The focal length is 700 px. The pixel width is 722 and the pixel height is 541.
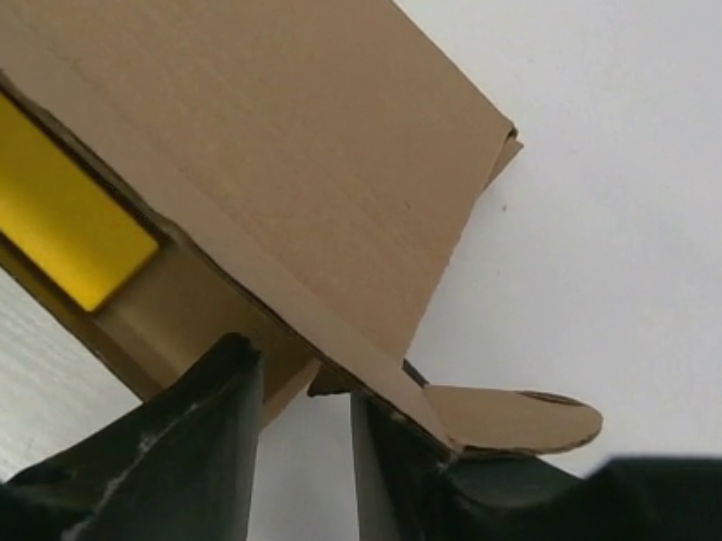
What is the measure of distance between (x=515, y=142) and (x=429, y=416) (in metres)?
0.17

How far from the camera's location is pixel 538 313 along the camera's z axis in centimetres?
24.9

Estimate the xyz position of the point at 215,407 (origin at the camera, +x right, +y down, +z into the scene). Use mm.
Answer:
(-21, 20, 98)

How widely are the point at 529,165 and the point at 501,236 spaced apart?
0.03 metres

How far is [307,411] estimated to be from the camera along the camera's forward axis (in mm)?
223

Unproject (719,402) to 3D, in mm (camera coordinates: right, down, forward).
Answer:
(133, 49, 267)

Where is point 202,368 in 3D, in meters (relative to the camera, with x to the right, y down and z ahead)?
(-0.027, 0.017, 0.116)

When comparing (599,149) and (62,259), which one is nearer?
(62,259)

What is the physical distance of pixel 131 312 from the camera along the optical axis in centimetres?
20.5

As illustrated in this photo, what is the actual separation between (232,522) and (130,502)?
0.06 meters

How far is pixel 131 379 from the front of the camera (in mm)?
205

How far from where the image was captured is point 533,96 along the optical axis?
0.839 ft

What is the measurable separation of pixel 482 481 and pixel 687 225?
0.23m

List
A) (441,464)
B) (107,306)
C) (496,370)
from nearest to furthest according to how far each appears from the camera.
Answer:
1. (441,464)
2. (107,306)
3. (496,370)

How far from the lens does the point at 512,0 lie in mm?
257

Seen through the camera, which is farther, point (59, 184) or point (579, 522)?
point (59, 184)

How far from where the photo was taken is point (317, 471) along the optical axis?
22.2cm

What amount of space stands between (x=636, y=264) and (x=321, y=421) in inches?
5.13

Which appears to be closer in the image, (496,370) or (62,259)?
(62,259)

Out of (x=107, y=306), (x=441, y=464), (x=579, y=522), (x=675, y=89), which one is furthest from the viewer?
(x=675, y=89)

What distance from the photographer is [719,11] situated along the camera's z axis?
0.28 m

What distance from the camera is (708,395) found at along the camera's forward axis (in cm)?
26.6

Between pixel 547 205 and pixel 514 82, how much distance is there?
0.05m
